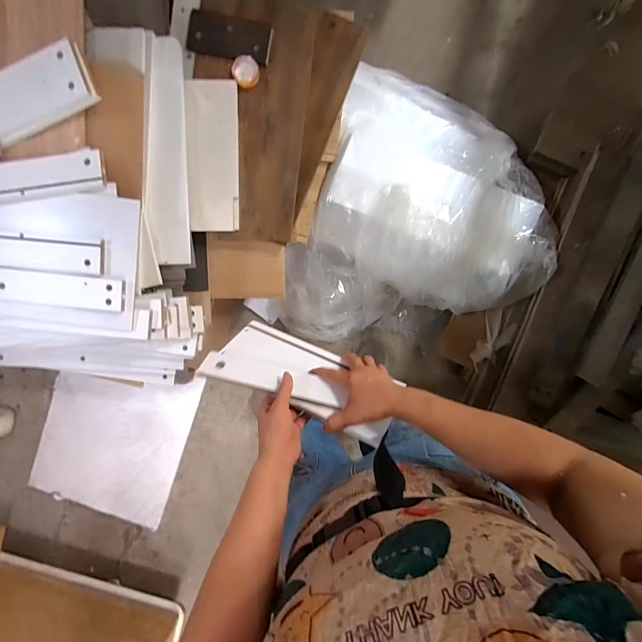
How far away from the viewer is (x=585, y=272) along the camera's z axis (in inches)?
37.37

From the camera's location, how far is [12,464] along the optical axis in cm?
141.6

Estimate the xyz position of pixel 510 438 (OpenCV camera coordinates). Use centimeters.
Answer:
(19.0, 11.8, 34.1)

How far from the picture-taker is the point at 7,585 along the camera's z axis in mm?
1206

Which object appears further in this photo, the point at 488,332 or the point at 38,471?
the point at 38,471

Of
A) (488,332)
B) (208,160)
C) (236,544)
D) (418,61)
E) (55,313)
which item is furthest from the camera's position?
(418,61)

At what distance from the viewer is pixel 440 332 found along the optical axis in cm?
124.1

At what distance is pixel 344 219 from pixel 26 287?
816 mm

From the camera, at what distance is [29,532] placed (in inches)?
58.14

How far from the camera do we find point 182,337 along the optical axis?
898mm

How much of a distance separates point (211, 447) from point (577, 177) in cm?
154.8

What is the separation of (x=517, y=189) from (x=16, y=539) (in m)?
2.32

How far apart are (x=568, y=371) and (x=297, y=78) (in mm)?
1093

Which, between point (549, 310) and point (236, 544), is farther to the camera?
point (549, 310)

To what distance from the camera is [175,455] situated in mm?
1358

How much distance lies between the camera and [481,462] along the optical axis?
14.56 inches

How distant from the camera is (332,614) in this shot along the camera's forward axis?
204 mm

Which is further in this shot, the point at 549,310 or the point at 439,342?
the point at 439,342

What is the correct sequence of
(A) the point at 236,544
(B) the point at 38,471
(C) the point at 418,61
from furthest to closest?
(B) the point at 38,471, (C) the point at 418,61, (A) the point at 236,544

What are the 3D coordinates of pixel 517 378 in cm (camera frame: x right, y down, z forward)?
(58.2, 17.0, 100.7)

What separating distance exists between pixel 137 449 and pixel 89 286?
84.3 centimetres

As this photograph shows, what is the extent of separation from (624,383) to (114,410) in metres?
1.70

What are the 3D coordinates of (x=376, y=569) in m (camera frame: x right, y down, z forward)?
(0.036, 0.162, 0.221)
